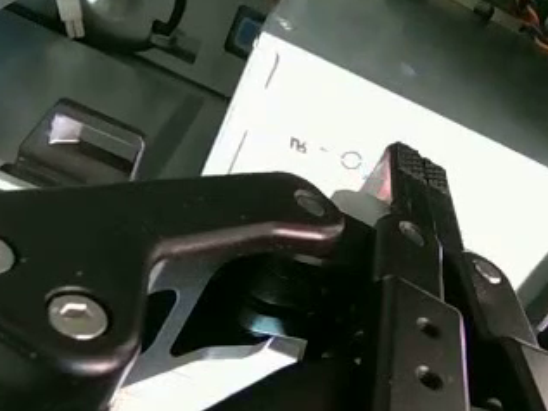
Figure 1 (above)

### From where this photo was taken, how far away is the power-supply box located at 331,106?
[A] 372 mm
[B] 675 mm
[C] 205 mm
C

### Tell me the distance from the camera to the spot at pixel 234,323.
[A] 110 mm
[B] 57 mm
A

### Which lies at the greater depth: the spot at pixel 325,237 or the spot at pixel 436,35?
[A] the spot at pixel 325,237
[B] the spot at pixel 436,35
B

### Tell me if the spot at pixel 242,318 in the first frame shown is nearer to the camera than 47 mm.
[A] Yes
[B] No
B

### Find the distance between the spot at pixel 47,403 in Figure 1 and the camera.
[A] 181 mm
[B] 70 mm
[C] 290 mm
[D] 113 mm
B

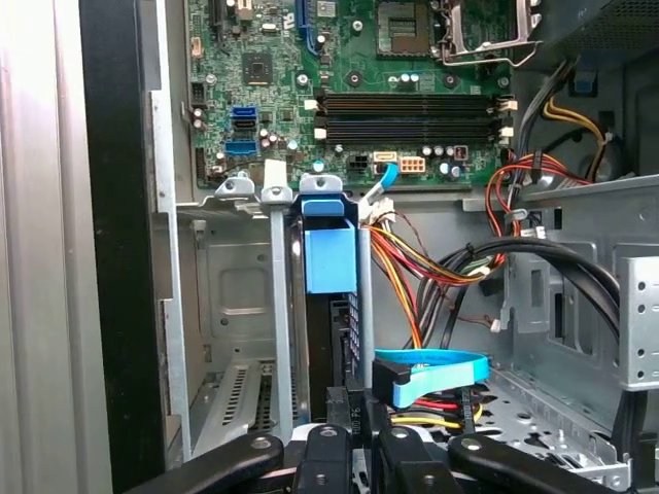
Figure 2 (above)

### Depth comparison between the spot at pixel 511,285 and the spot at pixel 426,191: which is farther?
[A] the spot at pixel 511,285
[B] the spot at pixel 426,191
B

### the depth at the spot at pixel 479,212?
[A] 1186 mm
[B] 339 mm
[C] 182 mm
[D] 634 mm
B

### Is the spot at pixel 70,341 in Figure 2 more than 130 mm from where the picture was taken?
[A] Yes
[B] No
A

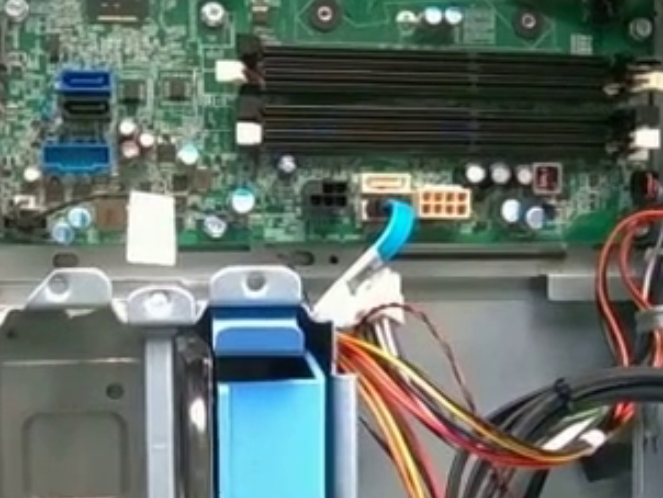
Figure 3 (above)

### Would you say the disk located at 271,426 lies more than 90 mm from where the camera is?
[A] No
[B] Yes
B

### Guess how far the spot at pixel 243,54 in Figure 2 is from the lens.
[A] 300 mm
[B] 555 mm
A

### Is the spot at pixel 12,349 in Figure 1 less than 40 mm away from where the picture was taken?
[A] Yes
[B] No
B

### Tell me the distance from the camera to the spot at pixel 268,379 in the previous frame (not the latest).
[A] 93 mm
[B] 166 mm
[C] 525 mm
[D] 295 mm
D

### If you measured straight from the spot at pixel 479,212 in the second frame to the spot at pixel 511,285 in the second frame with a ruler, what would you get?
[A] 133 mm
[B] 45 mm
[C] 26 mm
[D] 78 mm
D

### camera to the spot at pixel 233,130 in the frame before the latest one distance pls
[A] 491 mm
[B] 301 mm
B

